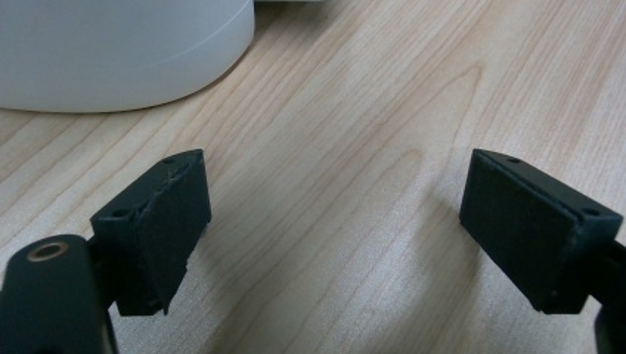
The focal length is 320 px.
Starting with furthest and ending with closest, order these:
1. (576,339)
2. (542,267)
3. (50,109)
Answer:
(50,109) > (576,339) > (542,267)

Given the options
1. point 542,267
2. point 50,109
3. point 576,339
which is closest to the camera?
point 542,267

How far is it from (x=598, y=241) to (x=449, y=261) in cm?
4.1

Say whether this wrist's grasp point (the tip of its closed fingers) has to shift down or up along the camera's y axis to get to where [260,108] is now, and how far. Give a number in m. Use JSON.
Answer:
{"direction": "up", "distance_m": 0.028}

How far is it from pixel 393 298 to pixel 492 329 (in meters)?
0.028

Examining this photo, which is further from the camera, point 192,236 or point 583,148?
point 583,148

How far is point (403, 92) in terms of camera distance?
123mm

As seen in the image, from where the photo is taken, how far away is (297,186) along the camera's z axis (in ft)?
0.350

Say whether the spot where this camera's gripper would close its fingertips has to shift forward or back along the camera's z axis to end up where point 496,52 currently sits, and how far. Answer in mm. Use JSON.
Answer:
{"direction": "forward", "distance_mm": 20}

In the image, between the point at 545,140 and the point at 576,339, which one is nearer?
the point at 576,339

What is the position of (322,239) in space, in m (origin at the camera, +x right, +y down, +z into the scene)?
(0.003, 0.019, 0.100)

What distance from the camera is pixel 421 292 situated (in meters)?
0.093

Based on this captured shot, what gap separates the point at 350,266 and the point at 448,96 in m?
0.075

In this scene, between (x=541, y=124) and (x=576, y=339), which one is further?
(x=541, y=124)

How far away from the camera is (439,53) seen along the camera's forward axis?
0.131 meters

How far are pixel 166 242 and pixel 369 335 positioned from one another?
59 millimetres

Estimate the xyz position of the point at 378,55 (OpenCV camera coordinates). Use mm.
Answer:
(27, -50, 130)

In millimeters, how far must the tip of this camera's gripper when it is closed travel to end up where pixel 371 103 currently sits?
33

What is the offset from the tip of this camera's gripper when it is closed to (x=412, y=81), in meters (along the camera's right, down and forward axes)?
(0.029, -0.039, 0.013)

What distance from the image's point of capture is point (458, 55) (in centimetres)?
13.1

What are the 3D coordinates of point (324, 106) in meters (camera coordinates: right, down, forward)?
(0.004, -0.026, 0.120)

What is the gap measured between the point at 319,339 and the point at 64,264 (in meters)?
0.063

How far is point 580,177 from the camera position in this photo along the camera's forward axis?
4.28 inches

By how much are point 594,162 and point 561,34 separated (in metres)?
0.062

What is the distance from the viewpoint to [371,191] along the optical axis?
10.6 cm

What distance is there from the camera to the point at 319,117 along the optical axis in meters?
0.118

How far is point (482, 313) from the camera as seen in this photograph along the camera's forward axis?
3.58 inches
